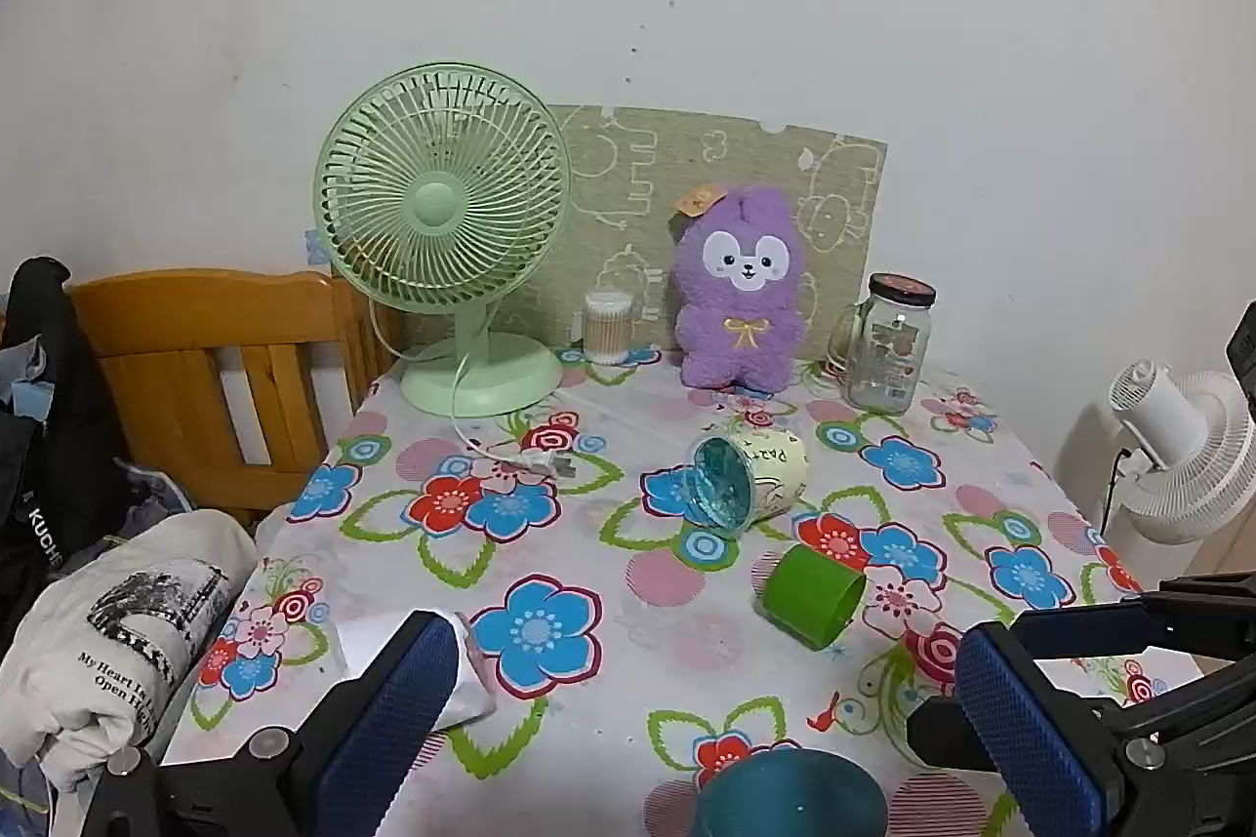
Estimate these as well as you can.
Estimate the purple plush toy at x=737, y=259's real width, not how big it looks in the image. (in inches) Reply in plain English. The real-world width of the purple plush toy at x=737, y=259 is close to 4.8 inches.
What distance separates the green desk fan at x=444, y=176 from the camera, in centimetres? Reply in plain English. The depth of the green desk fan at x=444, y=176 is 39.3 centimetres.
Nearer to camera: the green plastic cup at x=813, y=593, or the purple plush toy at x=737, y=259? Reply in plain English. Between the purple plush toy at x=737, y=259 and the green plastic cup at x=813, y=593, the nearer to the camera turns out to be the green plastic cup.
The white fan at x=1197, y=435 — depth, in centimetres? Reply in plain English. The white fan at x=1197, y=435 appears at a camera distance of 65.1 centimetres.
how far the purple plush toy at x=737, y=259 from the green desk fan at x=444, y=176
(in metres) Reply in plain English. A straight line from the purple plush toy at x=737, y=259 to the green desk fan at x=444, y=176 would be 0.311 metres long.
